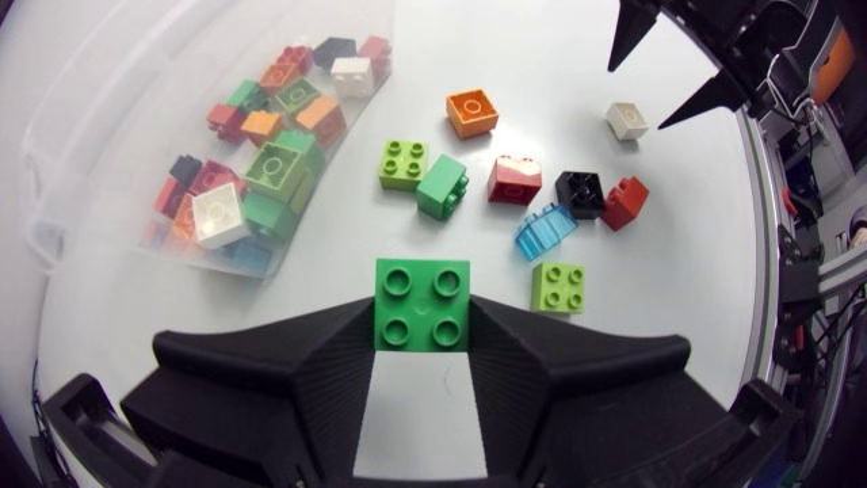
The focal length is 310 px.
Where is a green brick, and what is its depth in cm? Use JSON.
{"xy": [423, 305], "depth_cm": 9.6}
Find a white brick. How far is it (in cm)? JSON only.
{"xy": [626, 119], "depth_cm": 22.8}
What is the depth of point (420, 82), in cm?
26.6
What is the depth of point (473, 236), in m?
0.21
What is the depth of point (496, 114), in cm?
22.2
